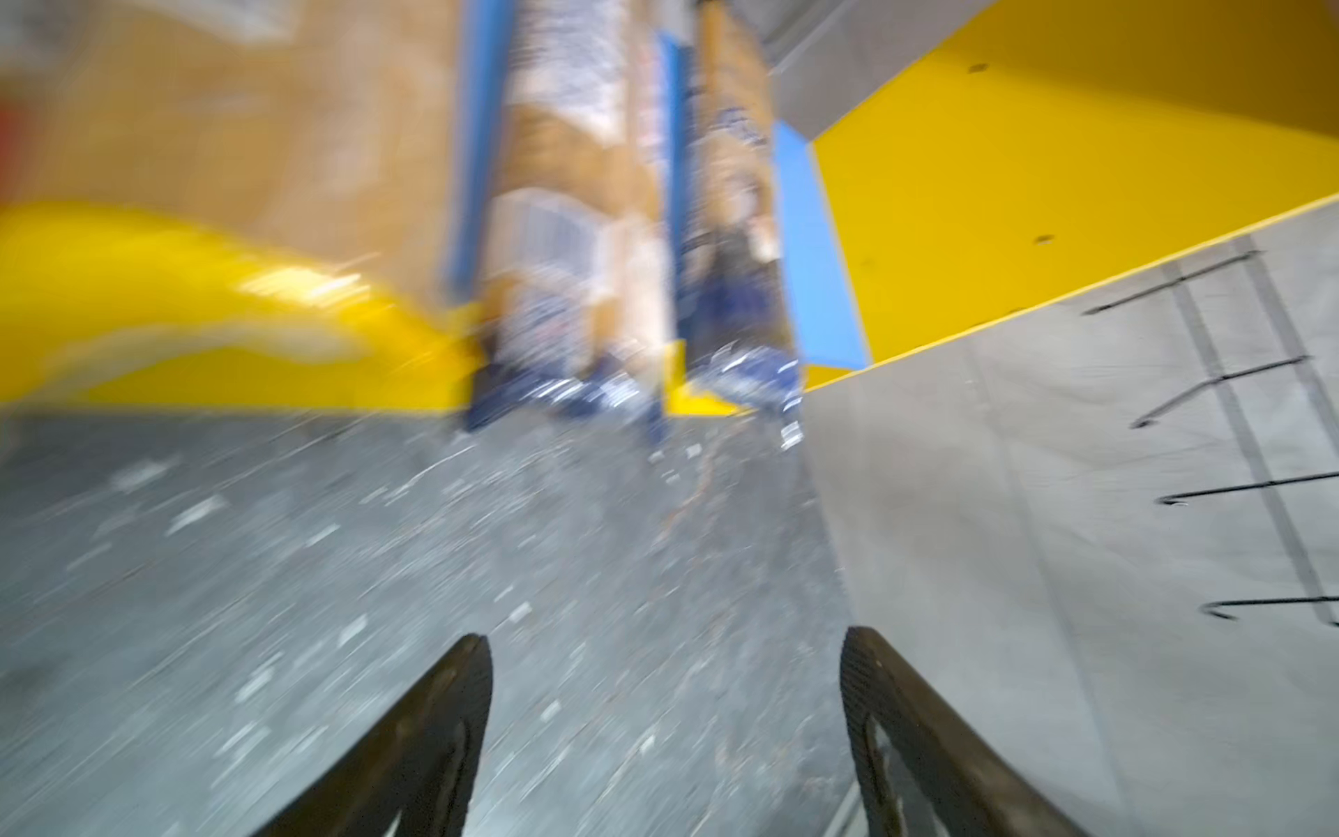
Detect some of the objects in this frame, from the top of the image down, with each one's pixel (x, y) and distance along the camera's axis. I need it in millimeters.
blue divider: [677, 58], 304 mm
brown cardboard package: [323, 130], 108 mm
yellow shelf: [1047, 151], 299 mm
brown cardboard package: [575, 277], 154 mm
blue divider: [827, 323], 348 mm
brown cardboard package: [740, 349], 204 mm

